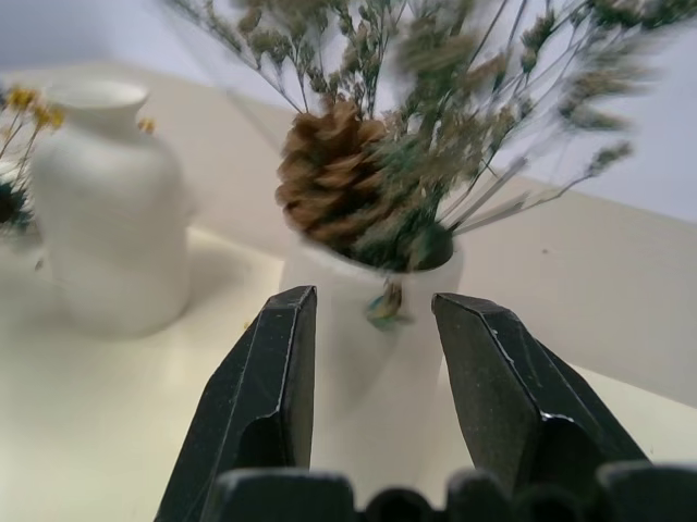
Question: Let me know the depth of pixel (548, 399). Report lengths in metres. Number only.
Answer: 0.06

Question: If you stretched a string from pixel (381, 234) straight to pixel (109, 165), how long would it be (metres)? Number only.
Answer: 0.17

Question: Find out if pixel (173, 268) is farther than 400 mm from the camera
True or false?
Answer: false

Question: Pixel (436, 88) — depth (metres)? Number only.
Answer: 0.10

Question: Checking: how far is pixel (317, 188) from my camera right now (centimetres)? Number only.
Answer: 12

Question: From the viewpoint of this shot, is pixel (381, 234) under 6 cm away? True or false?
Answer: false

